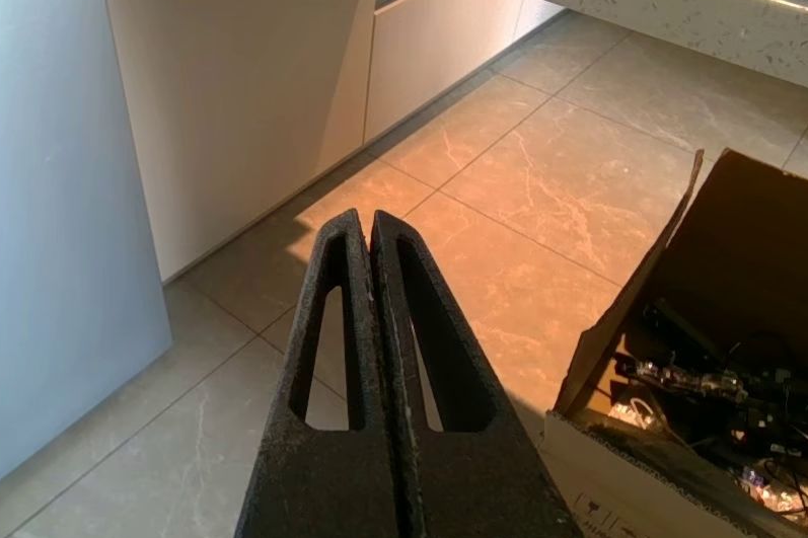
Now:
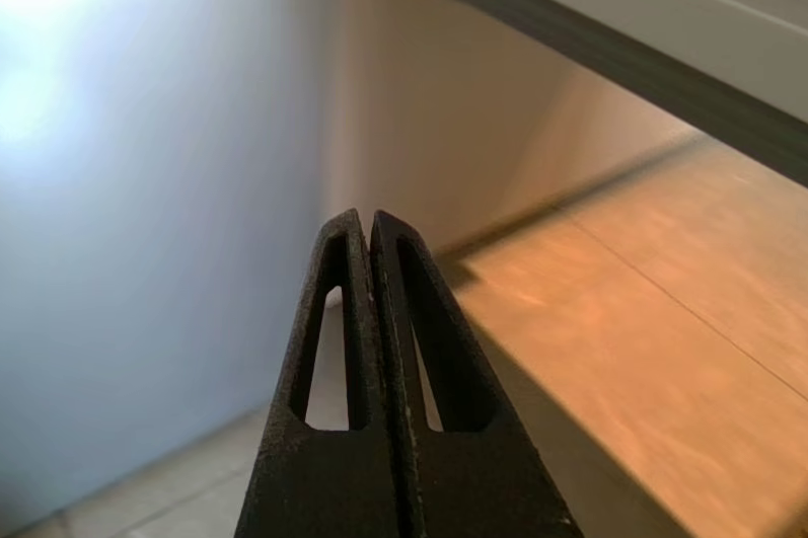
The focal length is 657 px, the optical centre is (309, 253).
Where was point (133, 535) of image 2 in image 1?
[18, 537]
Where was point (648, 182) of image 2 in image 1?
[443, 118]
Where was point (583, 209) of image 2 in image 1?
[392, 150]
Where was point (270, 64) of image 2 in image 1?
[49, 43]
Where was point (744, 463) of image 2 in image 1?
[553, 334]
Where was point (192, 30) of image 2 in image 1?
out of view
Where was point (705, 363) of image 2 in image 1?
[511, 260]
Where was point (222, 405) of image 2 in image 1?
[84, 392]
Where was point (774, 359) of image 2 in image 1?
[564, 245]
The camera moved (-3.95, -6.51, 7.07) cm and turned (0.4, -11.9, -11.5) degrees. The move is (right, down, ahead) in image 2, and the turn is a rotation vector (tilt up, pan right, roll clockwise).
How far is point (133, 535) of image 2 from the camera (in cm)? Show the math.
In image 1: (18, 537)
Lens distortion: small
Without the rotation = (18, 537) rotated by (-0.4, 11.9, 11.5) degrees = (122, 475)
Disparity in y = 475 - 535 = -60 px
Pixels from centre = 475 - 253 = 222 px
Depth = (focal length × move down - pixels from centre × move ahead) / disparity = (657 × (-6.51) - 222 × 7.07) / (-60) = (-4277.07 - 1569.54) / (-60) = -5846.61 / (-60) = 97.4 cm
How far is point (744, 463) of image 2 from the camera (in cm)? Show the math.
In image 1: (553, 334)
Lens distortion: too large to triangulate
Depth ≈ 103.9 cm
